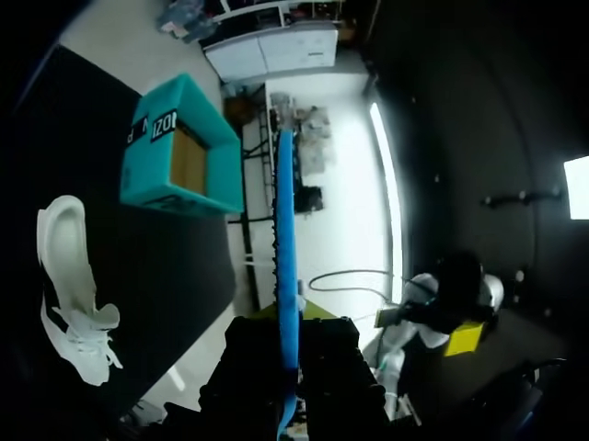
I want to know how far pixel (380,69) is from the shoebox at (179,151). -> About 3.59 m.
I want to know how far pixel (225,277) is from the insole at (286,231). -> About 0.80 m.
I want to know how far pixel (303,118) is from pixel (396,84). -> About 1.92 m.
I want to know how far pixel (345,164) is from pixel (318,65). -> About 1.78 m.
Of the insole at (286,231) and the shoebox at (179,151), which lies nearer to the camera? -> The insole.
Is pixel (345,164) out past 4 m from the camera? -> No.
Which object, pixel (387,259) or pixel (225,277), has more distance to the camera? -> Pixel (387,259).
